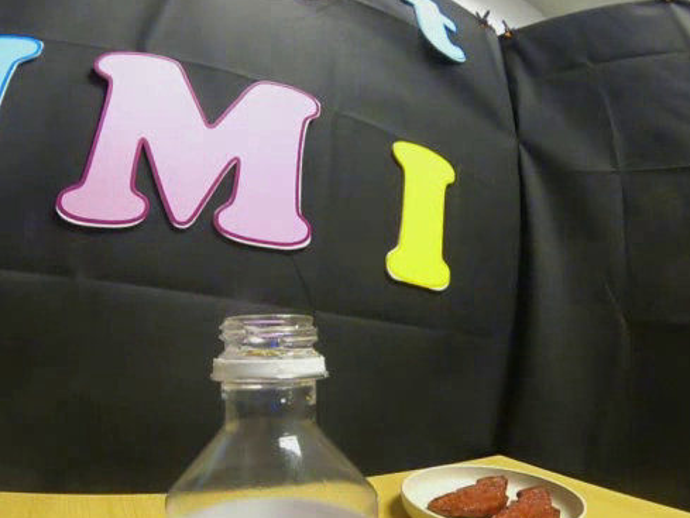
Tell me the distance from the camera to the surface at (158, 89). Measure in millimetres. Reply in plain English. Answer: Its depth is about 545 mm.
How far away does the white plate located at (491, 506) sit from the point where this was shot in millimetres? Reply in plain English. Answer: The white plate located at (491, 506) sits about 379 mm away.
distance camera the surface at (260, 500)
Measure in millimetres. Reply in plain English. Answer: The depth is 97 mm.
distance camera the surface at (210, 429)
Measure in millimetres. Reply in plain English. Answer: Approximately 510 mm.
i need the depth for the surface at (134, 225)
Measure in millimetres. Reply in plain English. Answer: About 500 mm.
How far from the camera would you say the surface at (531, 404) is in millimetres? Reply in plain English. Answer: Its depth is about 952 mm.
